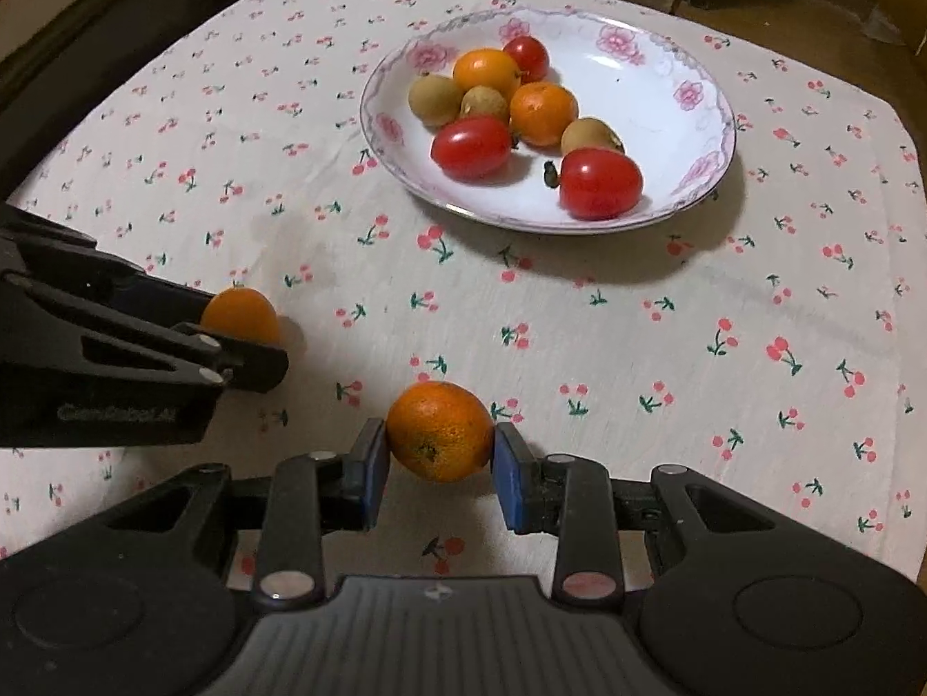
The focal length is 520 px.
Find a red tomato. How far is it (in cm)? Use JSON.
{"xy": [472, 146], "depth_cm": 22.0}
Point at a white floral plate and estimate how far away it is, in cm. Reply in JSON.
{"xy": [633, 78], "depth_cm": 26.1}
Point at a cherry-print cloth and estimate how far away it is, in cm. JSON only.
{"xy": [760, 340], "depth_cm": 18.6}
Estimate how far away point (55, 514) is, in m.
0.178
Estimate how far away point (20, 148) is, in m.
0.309
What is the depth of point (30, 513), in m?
0.178
